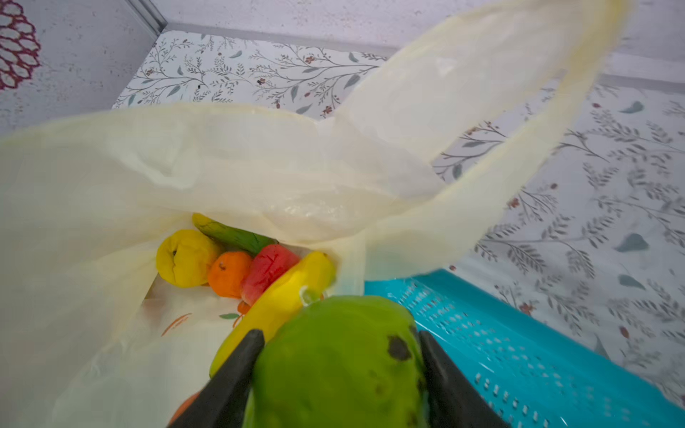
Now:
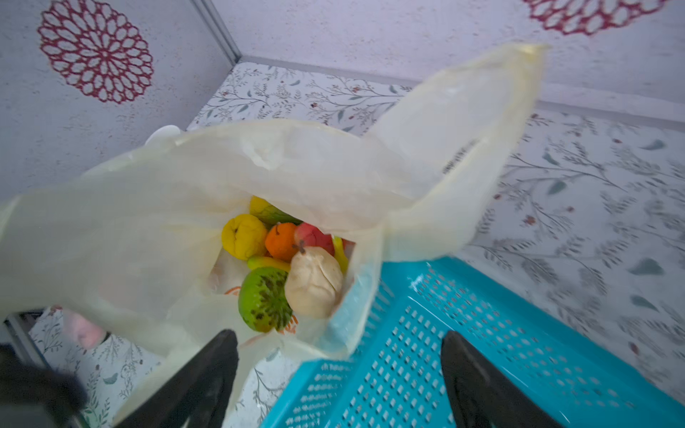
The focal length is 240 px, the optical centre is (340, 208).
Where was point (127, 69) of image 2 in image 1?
[1, 44]
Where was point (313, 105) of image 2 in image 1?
[260, 81]
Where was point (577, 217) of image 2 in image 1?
[561, 194]
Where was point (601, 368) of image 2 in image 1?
[620, 394]
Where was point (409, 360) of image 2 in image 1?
hidden
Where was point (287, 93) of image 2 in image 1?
[227, 68]
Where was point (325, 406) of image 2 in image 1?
out of view
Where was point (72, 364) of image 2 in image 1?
out of view
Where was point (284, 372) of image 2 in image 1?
hidden
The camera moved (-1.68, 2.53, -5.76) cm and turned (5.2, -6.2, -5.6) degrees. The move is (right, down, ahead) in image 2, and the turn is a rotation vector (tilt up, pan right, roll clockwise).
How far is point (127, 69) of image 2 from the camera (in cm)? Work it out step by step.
Match in image 1: (1, 44)
Lens distortion: small, but non-square pixels can throw off triangulation
Depth ≈ 51.5 cm
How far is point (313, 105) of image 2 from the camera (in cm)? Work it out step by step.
Match in image 1: (260, 81)
Lens distortion: small, but non-square pixels can throw off triangulation
Depth ≈ 51.4 cm
